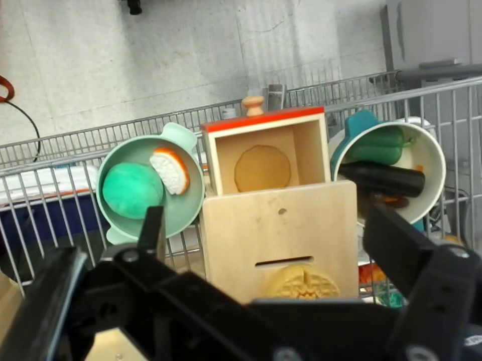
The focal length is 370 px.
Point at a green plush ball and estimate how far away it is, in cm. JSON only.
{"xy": [132, 184], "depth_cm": 38.6}
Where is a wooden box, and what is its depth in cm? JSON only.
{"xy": [266, 148], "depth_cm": 43.0}
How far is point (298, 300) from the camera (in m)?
0.097
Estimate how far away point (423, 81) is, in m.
0.934
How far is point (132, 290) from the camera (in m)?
0.106
